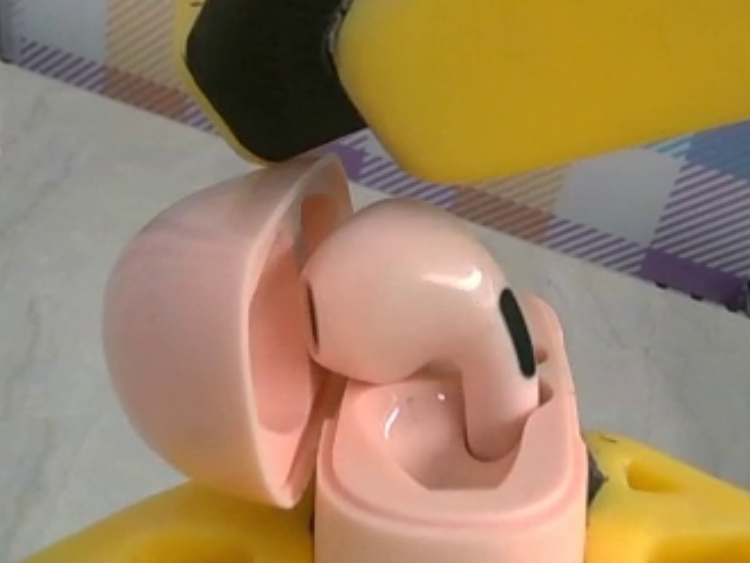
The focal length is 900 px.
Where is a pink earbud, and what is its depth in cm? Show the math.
Location: (413, 302)
Edges: (315, 248), (536, 380)
Apparent span = √((536 − 315)² + (380 − 248)²) = 257 px
True span ≈ 2.1 cm
Depth = focal length × true span ÷ apparent span = 900 × 2.1 ÷ 257 = 7.4 cm
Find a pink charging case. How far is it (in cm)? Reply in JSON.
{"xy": [445, 552], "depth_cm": 5.7}
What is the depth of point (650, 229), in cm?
76.8
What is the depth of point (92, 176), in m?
0.66
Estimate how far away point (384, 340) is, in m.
0.07
